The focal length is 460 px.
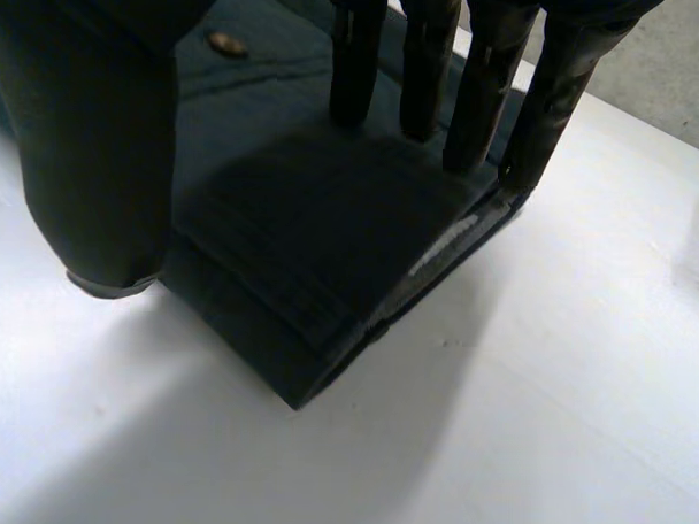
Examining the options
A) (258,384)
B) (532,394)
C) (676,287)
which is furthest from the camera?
(676,287)

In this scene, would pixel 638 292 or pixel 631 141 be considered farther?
pixel 631 141

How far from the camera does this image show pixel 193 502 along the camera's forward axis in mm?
102

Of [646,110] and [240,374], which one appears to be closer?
[240,374]

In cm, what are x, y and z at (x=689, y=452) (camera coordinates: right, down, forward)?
(12.2, 6.9, 16.3)

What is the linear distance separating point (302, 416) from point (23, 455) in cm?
6.4

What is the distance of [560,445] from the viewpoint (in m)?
0.15

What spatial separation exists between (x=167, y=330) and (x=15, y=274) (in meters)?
0.05

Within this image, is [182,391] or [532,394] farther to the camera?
[532,394]

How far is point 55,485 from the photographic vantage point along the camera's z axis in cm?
9.6

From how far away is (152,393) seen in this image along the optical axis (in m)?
0.12

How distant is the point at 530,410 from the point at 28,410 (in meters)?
0.14

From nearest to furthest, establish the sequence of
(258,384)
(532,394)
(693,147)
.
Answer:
(258,384) < (532,394) < (693,147)

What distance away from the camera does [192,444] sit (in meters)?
0.11

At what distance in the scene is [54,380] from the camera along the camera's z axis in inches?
4.35

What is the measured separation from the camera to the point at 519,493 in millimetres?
130

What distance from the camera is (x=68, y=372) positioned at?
113 millimetres

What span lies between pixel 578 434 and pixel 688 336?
4.38 inches

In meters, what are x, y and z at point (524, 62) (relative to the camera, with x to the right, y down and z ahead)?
(0.227, -0.259, 0.582)

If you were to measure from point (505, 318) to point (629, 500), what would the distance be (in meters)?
0.07

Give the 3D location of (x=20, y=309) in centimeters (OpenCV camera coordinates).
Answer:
(-8.9, 1.3, 12.0)

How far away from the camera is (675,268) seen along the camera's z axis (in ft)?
0.88

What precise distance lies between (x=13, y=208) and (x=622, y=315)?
25.1cm
